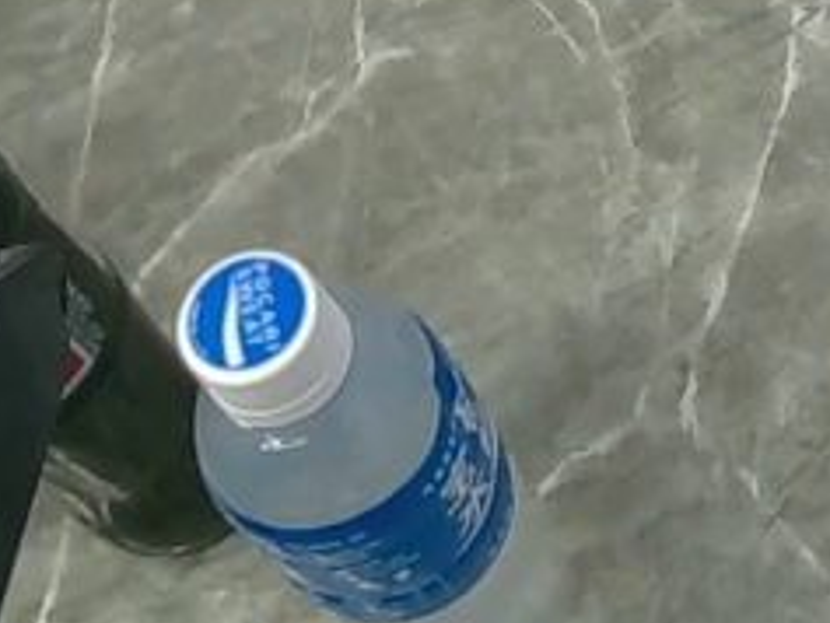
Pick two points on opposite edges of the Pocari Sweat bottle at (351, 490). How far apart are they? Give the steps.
Actual size ≈ 5.7 cm
Endpoints: (281, 564), (462, 374)
Size in pixels = √((462 − 281)² + (564 − 374)²) = 262 px
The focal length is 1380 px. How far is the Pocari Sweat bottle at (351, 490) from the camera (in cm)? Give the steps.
Depth = focal length × actual size ÷ size in pixels = 1380 × 5.7 ÷ 262 = 30.0 cm
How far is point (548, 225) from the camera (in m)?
0.51
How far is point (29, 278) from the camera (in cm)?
14.0
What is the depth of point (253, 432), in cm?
28.5
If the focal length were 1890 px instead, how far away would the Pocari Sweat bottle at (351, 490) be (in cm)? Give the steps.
Depth = focal length × actual size ÷ size in pixels = 1890 × 5.7 ÷ 262 = 41.1 cm
